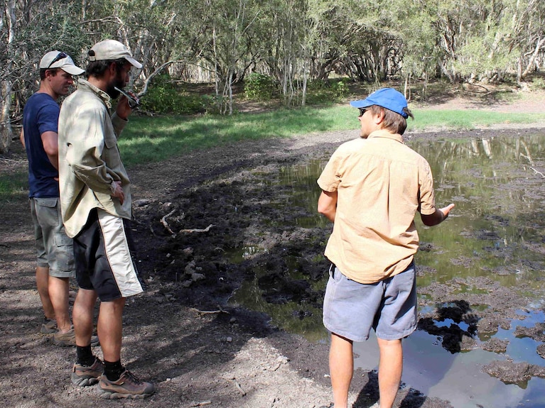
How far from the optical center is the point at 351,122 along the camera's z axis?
761 inches

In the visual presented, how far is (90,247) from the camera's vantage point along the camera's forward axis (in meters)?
3.03

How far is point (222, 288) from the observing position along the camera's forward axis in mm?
5530

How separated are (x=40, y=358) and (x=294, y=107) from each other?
22.6 m

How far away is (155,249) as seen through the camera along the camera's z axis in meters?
6.69

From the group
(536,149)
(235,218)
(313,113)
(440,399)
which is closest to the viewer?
(440,399)

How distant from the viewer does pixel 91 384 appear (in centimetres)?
339

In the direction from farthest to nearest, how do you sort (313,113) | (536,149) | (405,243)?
(313,113) > (536,149) > (405,243)

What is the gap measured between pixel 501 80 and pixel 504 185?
2434cm

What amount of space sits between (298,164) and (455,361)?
9218 millimetres

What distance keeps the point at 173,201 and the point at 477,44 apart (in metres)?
20.4

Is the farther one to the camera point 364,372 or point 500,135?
point 500,135

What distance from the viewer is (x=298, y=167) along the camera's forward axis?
12861 mm

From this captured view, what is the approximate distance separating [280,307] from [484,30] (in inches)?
967

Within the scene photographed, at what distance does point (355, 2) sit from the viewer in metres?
25.4

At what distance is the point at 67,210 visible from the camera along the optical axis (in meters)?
3.07

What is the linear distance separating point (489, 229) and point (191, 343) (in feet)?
17.1

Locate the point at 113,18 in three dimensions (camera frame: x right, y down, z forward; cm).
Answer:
(-486, -569, 1630)

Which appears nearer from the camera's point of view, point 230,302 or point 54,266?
point 54,266

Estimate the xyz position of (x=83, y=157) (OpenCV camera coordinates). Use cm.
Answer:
(-102, -25, 289)

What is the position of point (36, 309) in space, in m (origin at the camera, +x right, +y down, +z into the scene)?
(-2.05, 0.91, 4.63)

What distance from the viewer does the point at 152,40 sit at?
18429mm

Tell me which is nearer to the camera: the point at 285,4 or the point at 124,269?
the point at 124,269
